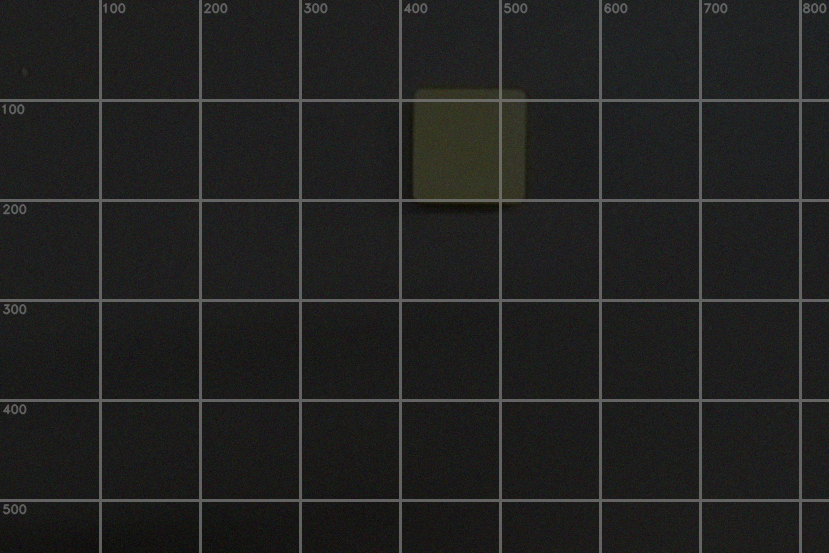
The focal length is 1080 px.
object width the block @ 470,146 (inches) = 2.0
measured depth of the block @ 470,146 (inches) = 19.0
